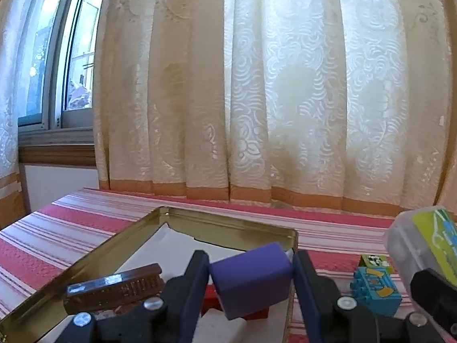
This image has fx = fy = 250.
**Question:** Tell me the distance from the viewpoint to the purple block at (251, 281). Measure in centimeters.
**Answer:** Around 10.8 centimeters.

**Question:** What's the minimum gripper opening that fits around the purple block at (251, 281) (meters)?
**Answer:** Around 0.037 meters.

